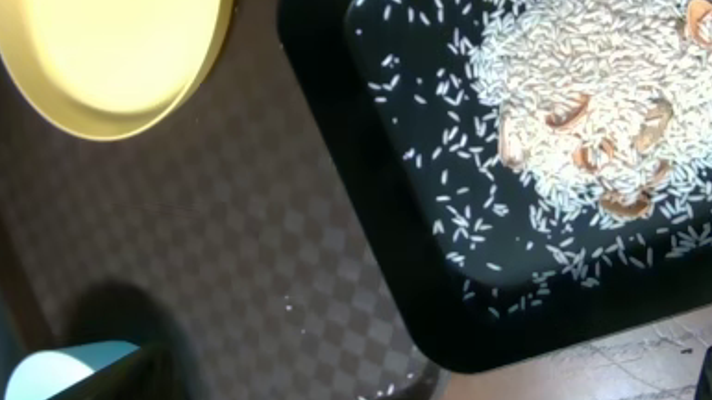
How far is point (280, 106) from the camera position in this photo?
31.7 cm

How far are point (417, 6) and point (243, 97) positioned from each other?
0.360 ft

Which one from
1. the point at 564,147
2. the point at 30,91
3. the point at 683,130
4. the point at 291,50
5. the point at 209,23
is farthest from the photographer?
the point at 30,91

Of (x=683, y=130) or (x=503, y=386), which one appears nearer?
(x=683, y=130)

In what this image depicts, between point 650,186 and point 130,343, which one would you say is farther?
point 130,343

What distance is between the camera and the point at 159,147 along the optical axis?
36.4cm

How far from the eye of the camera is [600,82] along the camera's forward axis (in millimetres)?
234

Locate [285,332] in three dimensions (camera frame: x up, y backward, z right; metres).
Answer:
(-0.072, -0.339, -0.037)

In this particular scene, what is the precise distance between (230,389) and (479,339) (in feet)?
0.552

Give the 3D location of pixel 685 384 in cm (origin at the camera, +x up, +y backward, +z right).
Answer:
(-7.7, -23.9, 13.8)

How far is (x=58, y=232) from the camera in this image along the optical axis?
0.421m

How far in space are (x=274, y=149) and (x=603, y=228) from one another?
0.171 metres

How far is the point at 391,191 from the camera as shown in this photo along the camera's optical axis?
11.22 inches

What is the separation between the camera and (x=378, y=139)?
0.943 feet

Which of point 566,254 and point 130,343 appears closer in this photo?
point 566,254

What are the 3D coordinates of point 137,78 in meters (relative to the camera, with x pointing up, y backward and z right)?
(0.070, -0.360, -0.124)

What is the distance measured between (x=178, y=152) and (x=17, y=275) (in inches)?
7.11

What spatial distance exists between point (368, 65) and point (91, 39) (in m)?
0.187

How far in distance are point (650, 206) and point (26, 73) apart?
1.198ft

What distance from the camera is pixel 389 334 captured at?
12.06 inches

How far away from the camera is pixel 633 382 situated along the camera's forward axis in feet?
0.822

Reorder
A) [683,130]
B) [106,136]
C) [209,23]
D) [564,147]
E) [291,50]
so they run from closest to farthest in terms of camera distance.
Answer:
[683,130], [564,147], [291,50], [209,23], [106,136]

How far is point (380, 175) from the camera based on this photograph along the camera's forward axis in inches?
11.21
